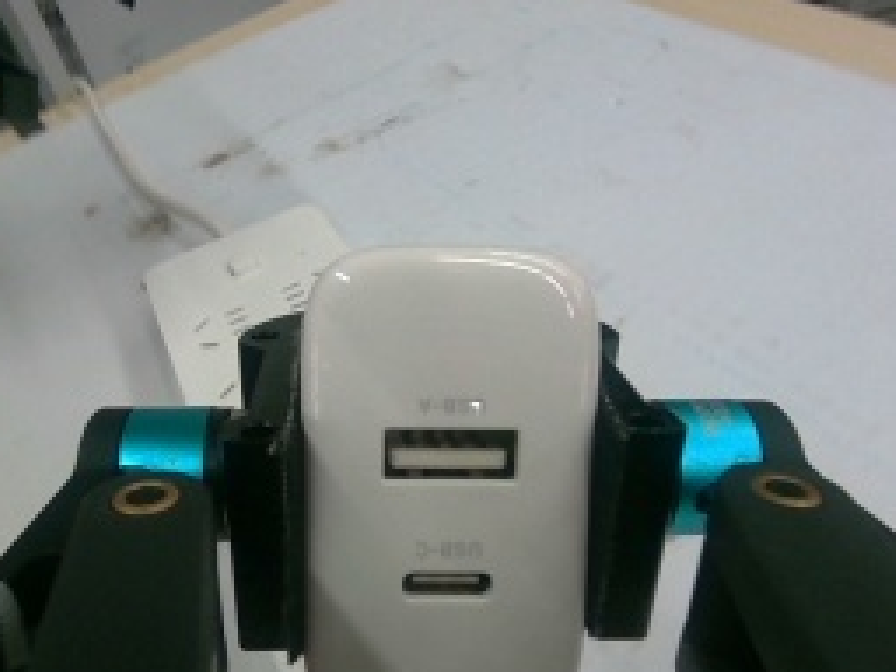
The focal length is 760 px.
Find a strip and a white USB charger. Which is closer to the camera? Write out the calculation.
Strip: at (222, 302), depth ≈ 31.7 cm
White USB charger: at (446, 484), depth ≈ 9.2 cm
Compare the depths: 9.2 < 31.7
Closer: white USB charger
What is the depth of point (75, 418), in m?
0.334
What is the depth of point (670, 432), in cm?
8.5
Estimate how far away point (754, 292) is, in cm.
30.0
